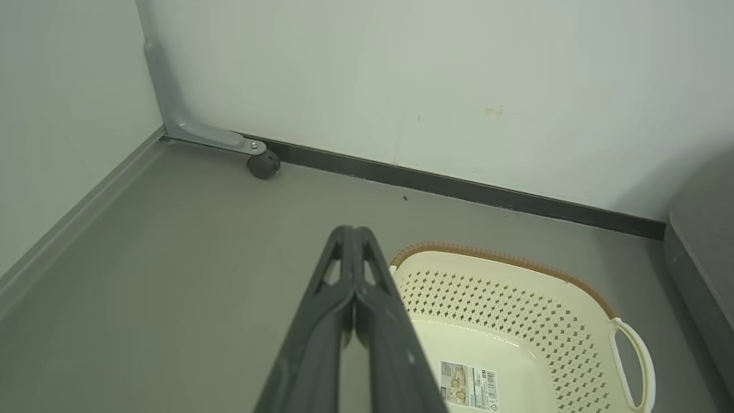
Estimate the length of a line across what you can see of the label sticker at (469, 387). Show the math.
Actual size ≈ 5.4 cm
Edges: (466, 406), (474, 367)
Apparent size = √((474 − 466)² + (406 − 367)²) = 40 px
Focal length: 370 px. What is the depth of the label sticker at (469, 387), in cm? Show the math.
Depth = focal length × actual size / apparent size = 370 × 5.4 / 40 = 50.0 cm
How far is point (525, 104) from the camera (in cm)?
63.2
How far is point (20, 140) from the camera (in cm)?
45.2
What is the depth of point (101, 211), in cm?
64.3
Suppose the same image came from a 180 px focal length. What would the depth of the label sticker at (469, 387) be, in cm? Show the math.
Depth = focal length × actual size / apparent size = 180 × 5.4 / 40 = 24.3 cm
